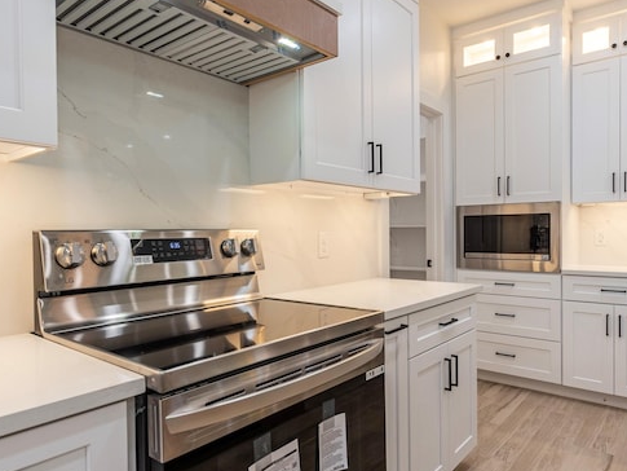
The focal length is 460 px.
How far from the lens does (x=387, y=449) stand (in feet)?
5.20

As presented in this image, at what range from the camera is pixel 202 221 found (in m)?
1.72

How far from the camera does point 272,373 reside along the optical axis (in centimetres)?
110

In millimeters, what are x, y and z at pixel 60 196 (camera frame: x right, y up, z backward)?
(-724, 113, -1361)

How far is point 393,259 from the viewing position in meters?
4.22

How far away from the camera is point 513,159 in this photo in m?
3.32

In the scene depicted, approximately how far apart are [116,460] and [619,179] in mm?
3353

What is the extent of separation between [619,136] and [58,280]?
337 cm

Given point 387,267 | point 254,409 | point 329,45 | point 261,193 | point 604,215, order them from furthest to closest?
point 604,215 > point 387,267 > point 261,193 > point 329,45 > point 254,409

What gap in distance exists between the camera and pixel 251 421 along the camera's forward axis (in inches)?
41.6

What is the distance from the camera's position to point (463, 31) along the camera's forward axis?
11.5ft

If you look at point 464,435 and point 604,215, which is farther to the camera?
point 604,215

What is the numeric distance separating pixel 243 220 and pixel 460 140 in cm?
234

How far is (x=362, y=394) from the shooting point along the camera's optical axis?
1438 millimetres

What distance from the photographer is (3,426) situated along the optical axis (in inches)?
28.6

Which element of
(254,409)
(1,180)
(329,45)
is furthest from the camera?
(329,45)

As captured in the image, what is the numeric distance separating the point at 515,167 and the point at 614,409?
1.74m

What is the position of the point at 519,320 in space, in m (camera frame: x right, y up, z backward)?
(1.48, -0.61, -3.25)

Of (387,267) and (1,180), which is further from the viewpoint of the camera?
(387,267)

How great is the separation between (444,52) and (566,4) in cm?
87

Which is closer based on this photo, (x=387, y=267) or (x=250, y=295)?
(x=250, y=295)

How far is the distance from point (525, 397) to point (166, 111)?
2935 mm

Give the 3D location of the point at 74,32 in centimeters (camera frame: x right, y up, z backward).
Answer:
(-70, 59, -139)
